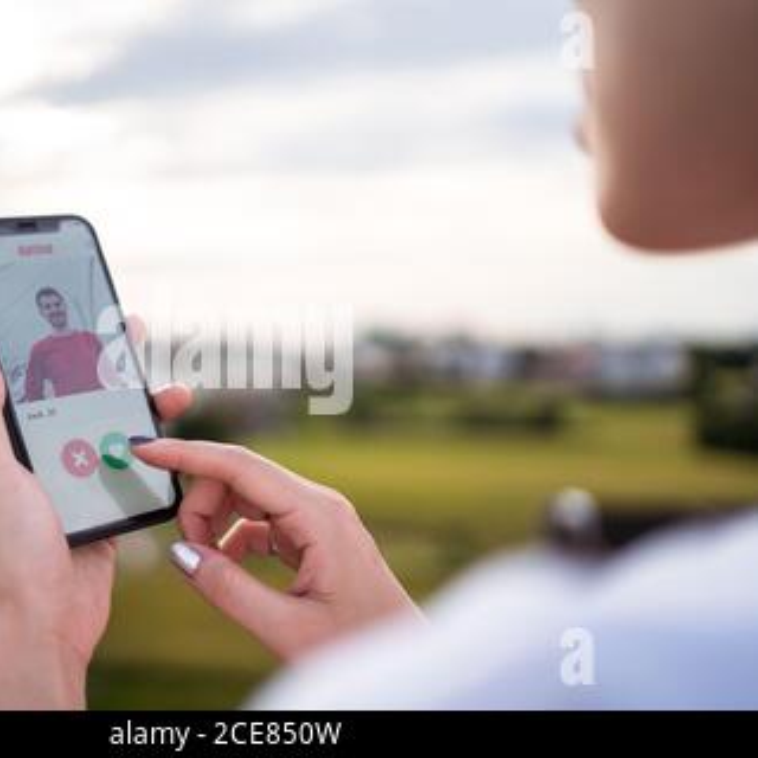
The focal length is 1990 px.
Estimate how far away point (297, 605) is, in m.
0.797
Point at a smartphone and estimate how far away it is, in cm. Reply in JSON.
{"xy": [65, 368], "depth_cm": 85.0}
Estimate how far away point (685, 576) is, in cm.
54.0
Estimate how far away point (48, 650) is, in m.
0.743
